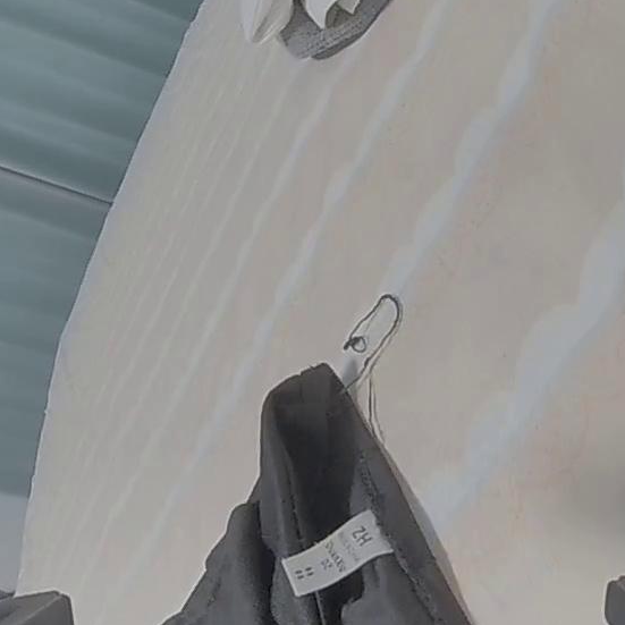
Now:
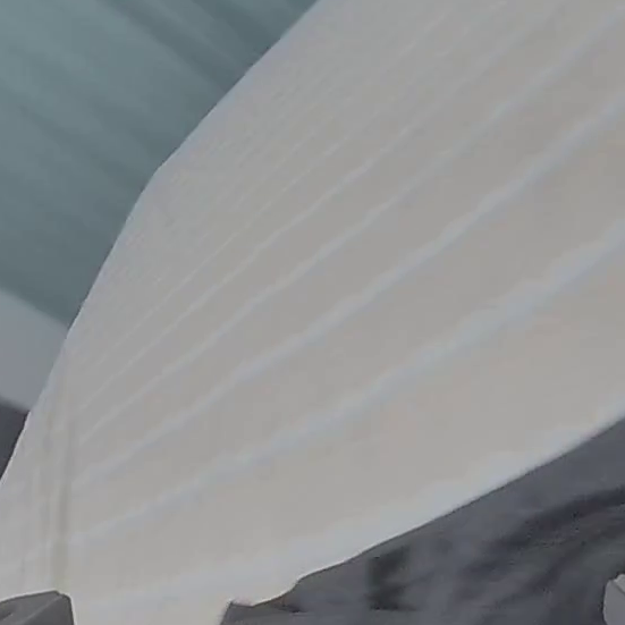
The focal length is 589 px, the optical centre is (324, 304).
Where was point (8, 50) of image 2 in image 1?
out of view
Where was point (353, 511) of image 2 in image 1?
[167, 605]
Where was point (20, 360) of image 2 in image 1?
[1, 554]
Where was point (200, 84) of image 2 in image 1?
[77, 240]
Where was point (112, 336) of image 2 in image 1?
[50, 504]
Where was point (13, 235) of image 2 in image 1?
out of view
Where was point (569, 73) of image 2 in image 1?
[245, 194]
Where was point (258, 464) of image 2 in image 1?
[126, 586]
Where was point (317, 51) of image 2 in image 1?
[139, 194]
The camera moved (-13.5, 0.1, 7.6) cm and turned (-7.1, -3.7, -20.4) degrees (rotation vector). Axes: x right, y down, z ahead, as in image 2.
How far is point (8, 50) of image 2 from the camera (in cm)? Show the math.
In image 1: out of view, so can't triangulate
Depth ≈ 161.1 cm
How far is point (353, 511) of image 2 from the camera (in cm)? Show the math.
In image 1: (167, 605)
Lens distortion: too large to triangulate
Depth ≈ 27.1 cm
